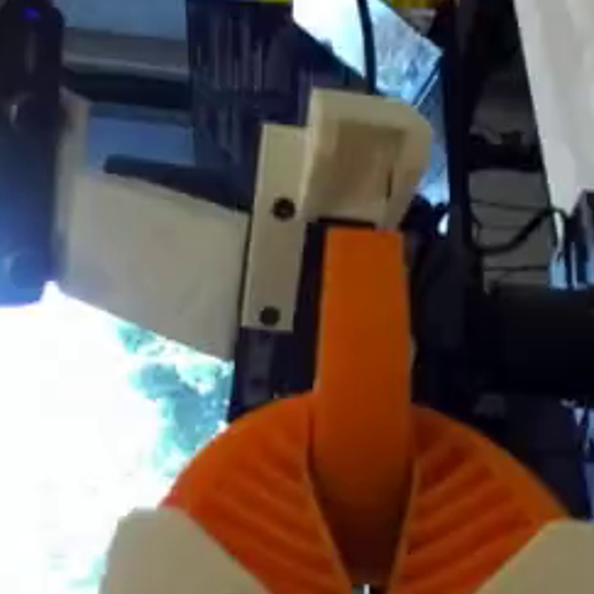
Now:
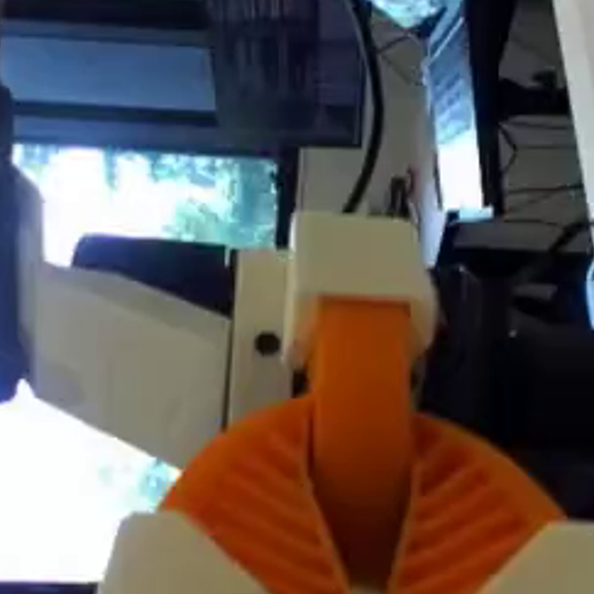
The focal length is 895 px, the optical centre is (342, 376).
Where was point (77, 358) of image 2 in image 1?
[106, 256]
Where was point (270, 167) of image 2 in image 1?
hidden
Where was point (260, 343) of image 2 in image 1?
[279, 208]
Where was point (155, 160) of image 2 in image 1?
hidden
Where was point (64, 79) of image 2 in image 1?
hidden
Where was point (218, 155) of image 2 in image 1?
hidden
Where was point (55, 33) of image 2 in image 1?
hidden
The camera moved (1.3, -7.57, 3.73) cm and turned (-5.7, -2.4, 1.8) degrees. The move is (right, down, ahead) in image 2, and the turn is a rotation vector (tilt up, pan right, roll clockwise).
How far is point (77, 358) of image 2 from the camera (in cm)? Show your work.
In image 1: (106, 256)
Lens distortion: small
Corrected for the turn = (106, 256) rotated by (5.7, 2.4, -1.8) degrees = (137, 173)
Parallax in y = 173 - 358 = -185 px
Pixels from centre = 173 - 376 = -203 px
Depth = (focal length × move down - pixels from centre × move ahead) / parallax = (895 × (-7.57) - (-203) × 3.73) / (-185) = (-6775.15 - (-757.19)) / (-185) = -6017.96 / (-185) = 32.5 cm
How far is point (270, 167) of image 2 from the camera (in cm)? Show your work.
In image 1: hidden, so can't triangulate
Depth by eye ≈ 308.3 cm
